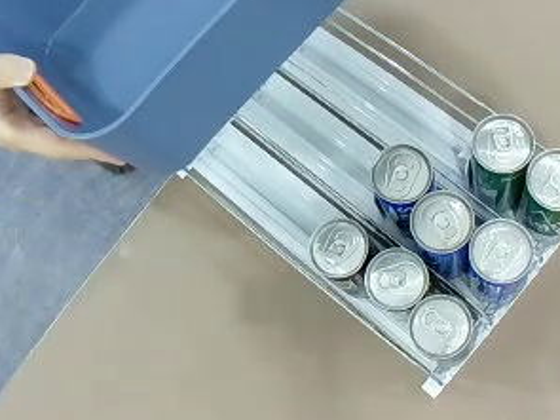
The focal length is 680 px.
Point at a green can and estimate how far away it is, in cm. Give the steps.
Location: (502, 143)
Edge pixels: (471, 154), (524, 170)
Size in the image = √((524 - 471)² + (170 - 154)²) = 55 px
Real size ≈ 4.5 cm
Depth = focal length · real size / size in the image = 680 · 4.5 / 55 = 55.6 cm
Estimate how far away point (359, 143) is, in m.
0.710
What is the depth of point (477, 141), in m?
0.542
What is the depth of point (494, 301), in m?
0.593
